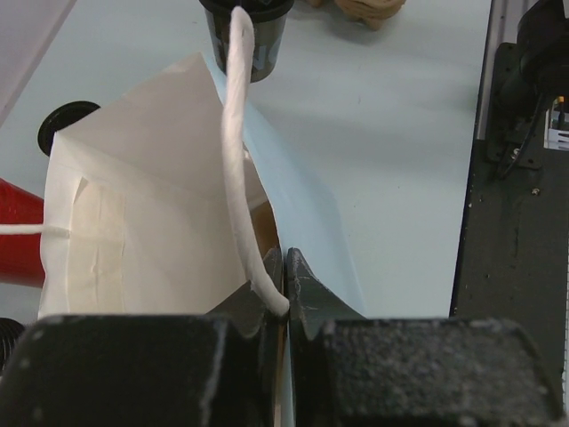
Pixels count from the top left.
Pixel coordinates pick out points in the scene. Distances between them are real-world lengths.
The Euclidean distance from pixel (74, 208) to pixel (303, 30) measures 46.7 centimeters.
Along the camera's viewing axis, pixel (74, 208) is 23.9 centimeters out.
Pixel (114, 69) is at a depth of 56.1 centimeters.
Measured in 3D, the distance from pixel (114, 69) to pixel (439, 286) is 58.5 centimeters.
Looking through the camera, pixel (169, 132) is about 24.9 centimeters away.
